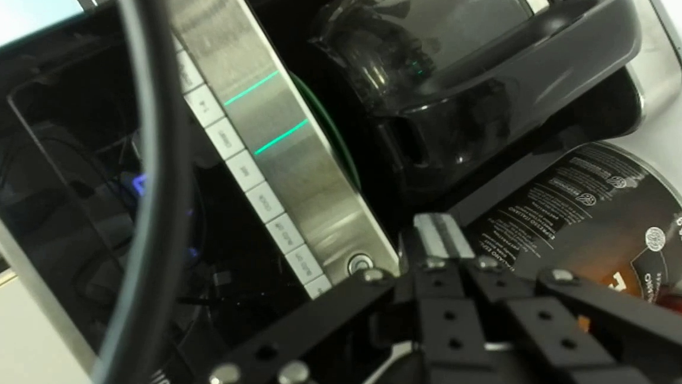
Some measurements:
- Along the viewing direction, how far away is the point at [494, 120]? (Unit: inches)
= 7.4
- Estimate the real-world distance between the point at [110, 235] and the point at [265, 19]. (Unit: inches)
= 6.0
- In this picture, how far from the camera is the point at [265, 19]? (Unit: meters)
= 0.263
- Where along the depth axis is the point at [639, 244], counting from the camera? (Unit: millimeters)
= 307
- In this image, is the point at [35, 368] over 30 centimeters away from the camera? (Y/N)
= Y
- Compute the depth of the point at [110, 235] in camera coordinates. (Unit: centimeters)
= 18.3
